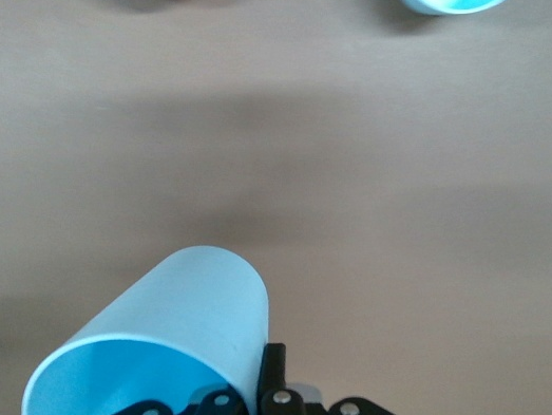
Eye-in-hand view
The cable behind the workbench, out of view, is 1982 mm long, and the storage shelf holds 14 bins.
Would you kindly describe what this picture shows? A light blue cup lies at the lower left next to black gripper parts on a plain greyish-brown surface, with part of another light blue object at the top right.
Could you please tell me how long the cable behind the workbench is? The cable is 1982 mm long.
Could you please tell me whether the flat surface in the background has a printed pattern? No, it looks plain, with only some soft, blurry shading.
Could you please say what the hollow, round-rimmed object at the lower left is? It looks like a cup.
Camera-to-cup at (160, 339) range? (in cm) 12.0
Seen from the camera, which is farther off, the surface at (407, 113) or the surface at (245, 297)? surface at (407, 113)
